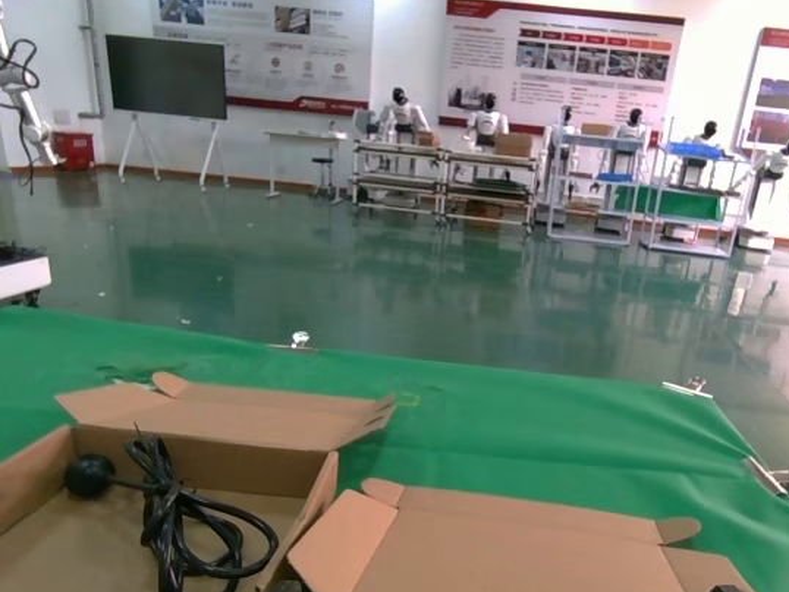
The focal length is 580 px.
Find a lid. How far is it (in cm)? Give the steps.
Pixel: (220, 413)
Opposite edges: (66, 394), (383, 427)
Apparent size = sqrt((383 - 66)^2 + (427 - 394)^2) = 319 px
True size: about 31.2 cm
Distance = focal length * true size / apparent size = 580 * 31.2 / 319 = 56.7 cm
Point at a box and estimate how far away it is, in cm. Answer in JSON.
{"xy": [255, 450], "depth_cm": 51.3}
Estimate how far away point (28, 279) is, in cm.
266.5
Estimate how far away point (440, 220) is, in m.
6.879
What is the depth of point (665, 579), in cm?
43.2
